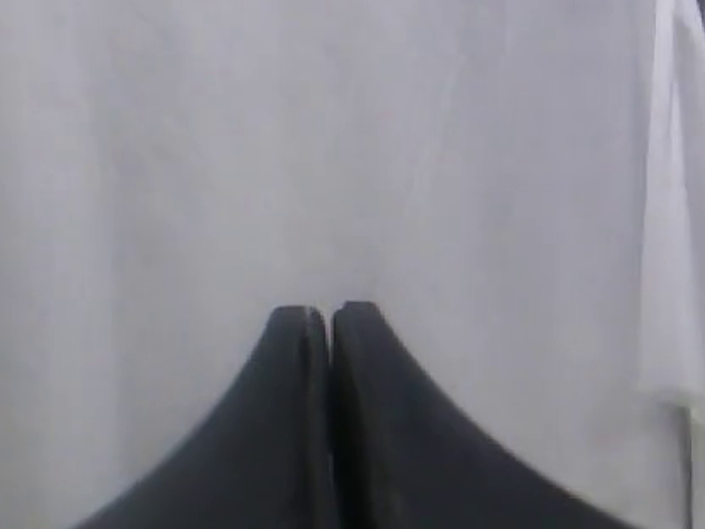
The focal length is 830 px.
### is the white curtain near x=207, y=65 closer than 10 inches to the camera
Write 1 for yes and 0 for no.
0

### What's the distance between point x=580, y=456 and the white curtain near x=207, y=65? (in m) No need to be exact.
0.65 metres

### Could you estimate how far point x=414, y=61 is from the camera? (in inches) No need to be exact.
35 inches

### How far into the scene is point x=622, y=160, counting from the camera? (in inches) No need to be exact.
43 inches

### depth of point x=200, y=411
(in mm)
755 millimetres

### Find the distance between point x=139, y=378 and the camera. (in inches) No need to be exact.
28 inches

